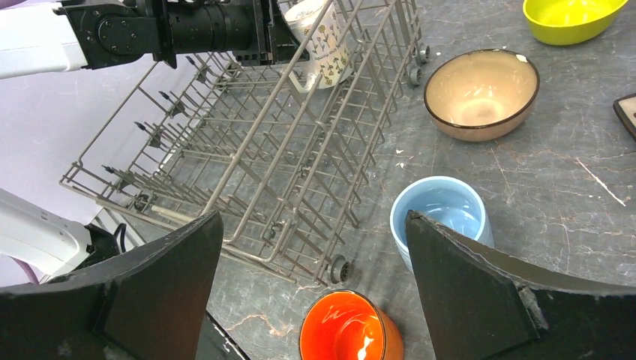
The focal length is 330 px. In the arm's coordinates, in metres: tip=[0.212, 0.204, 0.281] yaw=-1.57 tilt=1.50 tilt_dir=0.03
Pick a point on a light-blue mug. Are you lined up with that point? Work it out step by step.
Light-blue mug: at (440, 196)
Where the gripper would land if lowered straight down: (421, 325)
Offset right in the picture ≈ 0.053 m
Offset up in the picture ≈ 0.124 m
Picture right, in the arm's axes = (cos(yaw), sin(yaw)) = (cos(-1.57), sin(-1.57)) = (0.001, -1.000)
Picture up, in the arm's axes = (-sin(yaw), cos(yaw)) = (1.000, 0.001)
Move = offset right * picture right + offset up * picture up = 0.053 * (0.001, -1.000) + 0.124 * (1.000, 0.001) = (0.124, -0.053) m
Goal = tip + move = (0.212, 0.204) + (0.124, -0.053) = (0.336, 0.151) m
Distance to move = sqrt(0.124^2 + (-0.053)^2) = 0.135 m
Lined up (within 0.02 m)? 0.135 >= 0.02, so no
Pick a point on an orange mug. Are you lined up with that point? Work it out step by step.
Orange mug: at (349, 331)
Where the gripper would land if lowered straight down: (421, 325)
Offset right in the picture ≈ -0.071 m
Offset up in the picture ≈ -0.006 m
Picture right, in the arm's axes = (cos(yaw), sin(yaw)) = (cos(-1.57), sin(-1.57)) = (0.001, -1.000)
Picture up, in the arm's axes = (-sin(yaw), cos(yaw)) = (1.000, 0.001)
Move = offset right * picture right + offset up * picture up = -0.071 * (0.001, -1.000) + (-0.006) * (1.000, 0.001) = (-0.006, 0.071) m
Goal = tip + move = (0.212, 0.204) + (-0.006, 0.071) = (0.206, 0.275) m
Distance to move = sqrt((-0.006)^2 + 0.071^2) = 0.071 m
Lined up (within 0.02 m)? 0.071 >= 0.02, so no
